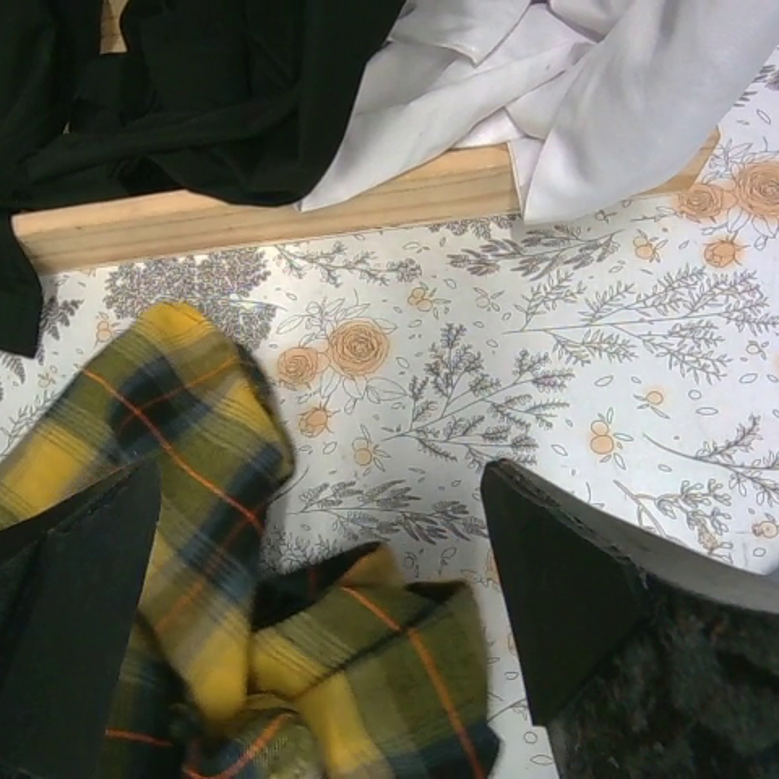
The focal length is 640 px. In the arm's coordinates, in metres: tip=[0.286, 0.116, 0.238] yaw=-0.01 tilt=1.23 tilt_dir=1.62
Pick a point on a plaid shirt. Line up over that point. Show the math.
Plaid shirt: at (330, 669)
Where the gripper would land: (389, 561)
Offset right in the picture ~ -0.025 m
Offset up in the picture ~ -0.052 m
Picture right, in the arm's axes = (cos(yaw), sin(yaw)) = (cos(-0.01), sin(-0.01)) = (1.000, -0.010)
Picture up, in the arm's axes = (-sin(yaw), cos(yaw)) = (0.010, 1.000)
Move = offset right * picture right + offset up * picture up = -0.025 * (1.000, -0.010) + (-0.052) * (0.010, 1.000) = (-0.026, -0.052) m
New position = tip + move = (0.286, 0.116) + (-0.026, -0.052) = (0.260, 0.064) m
Length of the move = sqrt((-0.026)**2 + (-0.052)**2) = 0.058 m
Lined up before moving (within 0.02 m)? 0.058 >= 0.02, so no
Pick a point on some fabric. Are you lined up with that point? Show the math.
Fabric: at (226, 101)
Where the gripper would land: (389, 561)
Offset right in the picture ~ -0.104 m
Offset up in the picture ~ 0.317 m
Picture right, in the arm's axes = (cos(yaw), sin(yaw)) = (cos(-0.01), sin(-0.01)) = (1.000, -0.010)
Picture up, in the arm's axes = (-sin(yaw), cos(yaw)) = (0.010, 1.000)
Move = offset right * picture right + offset up * picture up = -0.104 * (1.000, -0.010) + 0.317 * (0.010, 1.000) = (-0.101, 0.318) m
New position = tip + move = (0.286, 0.116) + (-0.101, 0.318) = (0.185, 0.434) m
Length of the move = sqrt((-0.101)**2 + 0.318**2) = 0.334 m
Lined up (within 0.02 m)? 0.334 >= 0.02, so no
